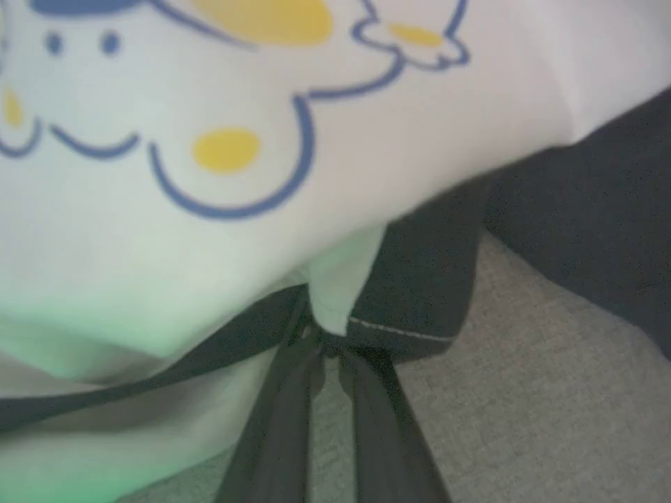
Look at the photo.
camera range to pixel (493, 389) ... 4.1 in
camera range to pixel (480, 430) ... 4.1 in
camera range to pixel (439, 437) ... 4.1 in
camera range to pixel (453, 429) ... 4.1 in
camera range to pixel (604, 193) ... 4.0 in
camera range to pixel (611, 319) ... 4.3 in
